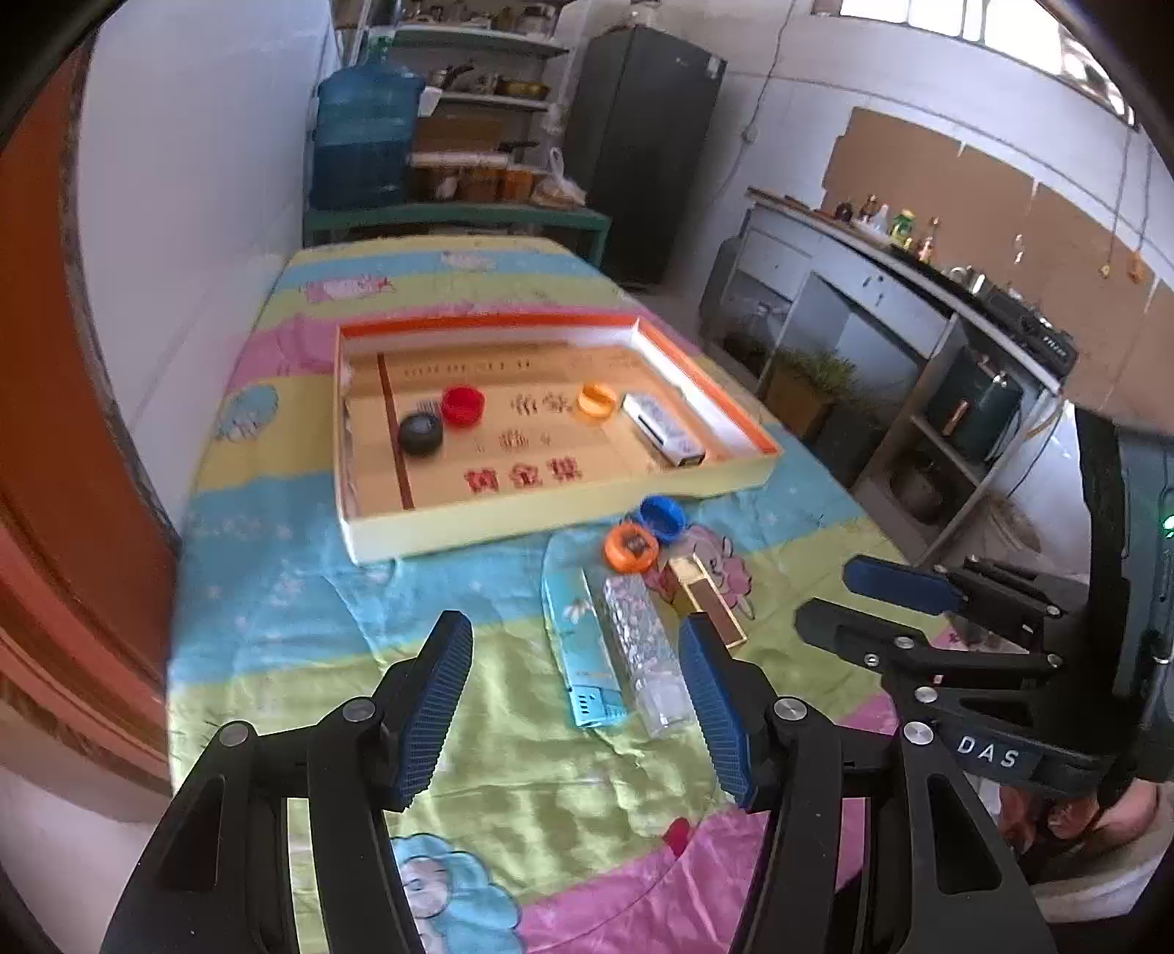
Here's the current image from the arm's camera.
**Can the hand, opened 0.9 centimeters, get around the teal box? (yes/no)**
no

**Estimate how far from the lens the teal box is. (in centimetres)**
18.2 centimeters

